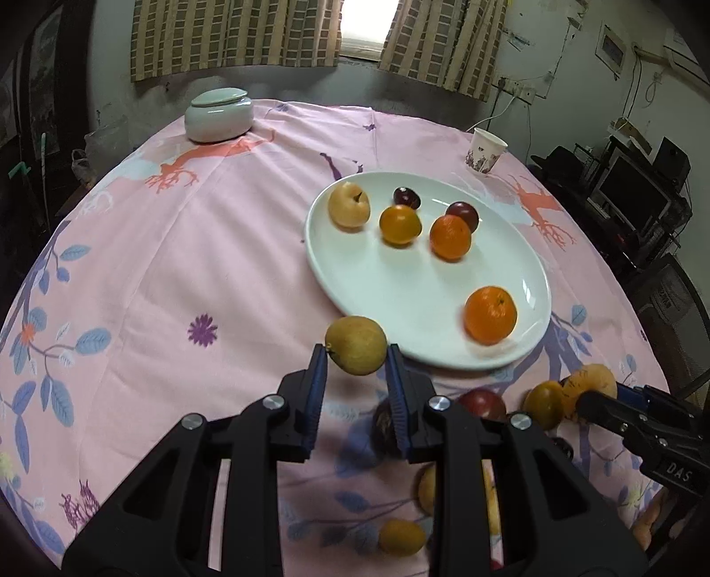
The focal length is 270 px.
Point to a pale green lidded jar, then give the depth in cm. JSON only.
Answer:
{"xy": [218, 114], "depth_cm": 35.9}

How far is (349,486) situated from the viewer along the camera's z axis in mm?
129

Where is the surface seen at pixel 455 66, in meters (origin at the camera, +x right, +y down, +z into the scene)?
(0.360, -0.771, 0.703)

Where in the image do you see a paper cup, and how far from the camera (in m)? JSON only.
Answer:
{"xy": [485, 151], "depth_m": 0.421}

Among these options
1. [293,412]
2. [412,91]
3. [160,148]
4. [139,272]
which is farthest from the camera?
[412,91]

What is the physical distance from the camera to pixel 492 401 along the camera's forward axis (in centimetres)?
14.4

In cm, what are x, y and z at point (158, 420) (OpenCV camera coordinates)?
(-13.0, 9.1, 12.8)

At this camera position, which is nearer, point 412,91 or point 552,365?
point 552,365

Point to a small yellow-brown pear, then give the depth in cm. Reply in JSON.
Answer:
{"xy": [356, 345], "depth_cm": 11.1}

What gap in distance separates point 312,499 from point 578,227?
2.028 ft

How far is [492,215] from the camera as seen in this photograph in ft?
1.02

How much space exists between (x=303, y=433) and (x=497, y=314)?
0.17 metres

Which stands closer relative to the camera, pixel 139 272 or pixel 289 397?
pixel 289 397

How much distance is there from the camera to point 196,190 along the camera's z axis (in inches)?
11.33

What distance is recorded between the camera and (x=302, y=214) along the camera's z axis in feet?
0.92

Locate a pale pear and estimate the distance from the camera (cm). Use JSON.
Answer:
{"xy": [349, 205], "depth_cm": 24.9}

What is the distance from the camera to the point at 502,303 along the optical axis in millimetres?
190

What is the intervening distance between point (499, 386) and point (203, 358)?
0.748 ft

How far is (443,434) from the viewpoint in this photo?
0.06 metres

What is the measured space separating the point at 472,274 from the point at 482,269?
1.8cm

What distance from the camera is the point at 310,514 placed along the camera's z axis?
11.4 cm

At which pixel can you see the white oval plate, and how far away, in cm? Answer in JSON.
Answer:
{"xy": [368, 284], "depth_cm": 23.0}
